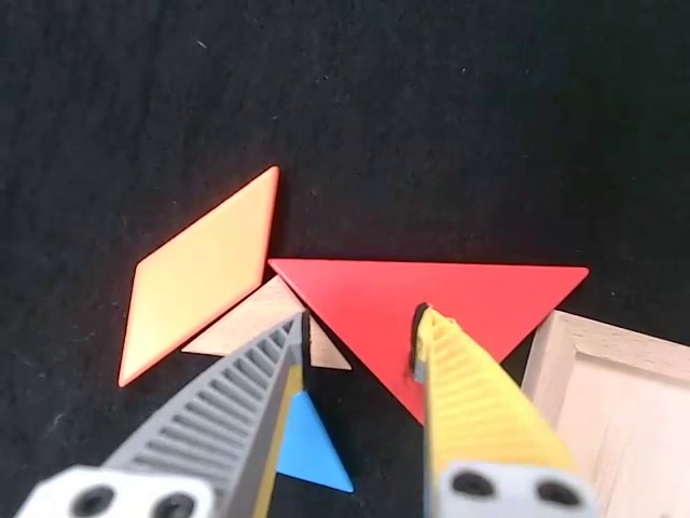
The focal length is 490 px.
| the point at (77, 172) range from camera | 14.3 cm |
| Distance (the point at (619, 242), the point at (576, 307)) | 2.4 cm |
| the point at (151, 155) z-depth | 14.5 cm |
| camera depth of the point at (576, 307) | 15.2 cm |
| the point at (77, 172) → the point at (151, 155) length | 2.2 cm |
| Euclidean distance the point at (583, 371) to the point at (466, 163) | 7.2 cm |
